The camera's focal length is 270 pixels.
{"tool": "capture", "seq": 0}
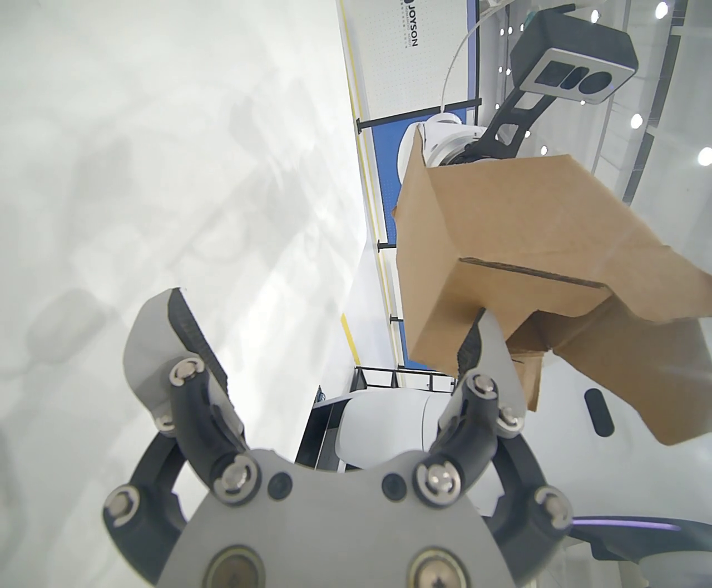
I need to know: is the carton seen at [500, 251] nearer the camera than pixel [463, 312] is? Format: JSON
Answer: {"value": true}
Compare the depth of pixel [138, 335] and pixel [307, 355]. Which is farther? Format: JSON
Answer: {"value": "pixel [307, 355]"}
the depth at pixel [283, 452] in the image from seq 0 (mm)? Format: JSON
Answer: {"value_mm": 329}
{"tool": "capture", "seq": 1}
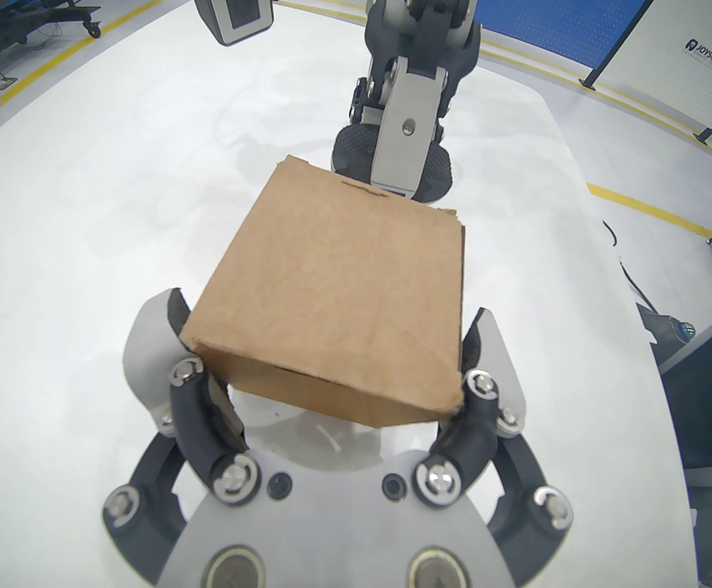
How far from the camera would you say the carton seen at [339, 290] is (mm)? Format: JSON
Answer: {"value_mm": 85}
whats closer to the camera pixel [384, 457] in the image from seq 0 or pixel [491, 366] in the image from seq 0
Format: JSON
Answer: {"value": "pixel [491, 366] in the image from seq 0"}
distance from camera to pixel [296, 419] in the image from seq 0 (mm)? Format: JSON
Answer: {"value_mm": 366}
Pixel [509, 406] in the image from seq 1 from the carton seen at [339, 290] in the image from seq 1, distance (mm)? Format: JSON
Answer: {"value_mm": 63}
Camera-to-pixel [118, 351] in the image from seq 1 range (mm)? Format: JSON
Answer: {"value_mm": 135}
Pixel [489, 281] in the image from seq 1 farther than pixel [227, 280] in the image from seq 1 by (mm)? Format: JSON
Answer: {"value_mm": 122}
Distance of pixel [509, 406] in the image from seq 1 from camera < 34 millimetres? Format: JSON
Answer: {"value": false}
